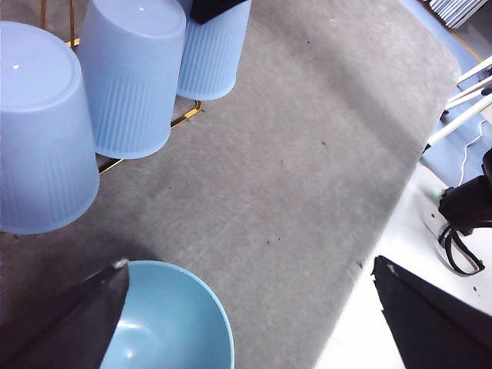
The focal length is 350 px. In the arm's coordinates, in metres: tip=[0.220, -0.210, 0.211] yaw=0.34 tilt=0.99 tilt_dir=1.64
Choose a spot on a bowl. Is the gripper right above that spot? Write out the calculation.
Bowl: pixel (166, 322)
Spot straight below the gripper: (164, 344)
Gap right in the image ≈ -0.001 m
Gap up in the image ≈ 0.014 m
Image right, in the arm's axes = (cos(yaw), sin(yaw)) = (cos(0.34), sin(0.34)) = (0.943, 0.333)
Image up, in the arm's axes = (-sin(yaw), cos(yaw)) = (-0.333, 0.943)
Move = gap right × image right + gap up × image up = -0.001 × (0.943, 0.333) + 0.014 × (-0.333, 0.943) = (-0.006, 0.013) m
Goal = tip + move = (0.220, -0.210) + (-0.006, 0.013) = (0.214, -0.197) m
Distance to move = √((-0.006)² + 0.013²) = 0.014 m
Lined up (within 0.02 m)? 0.014 < 0.02, so yes
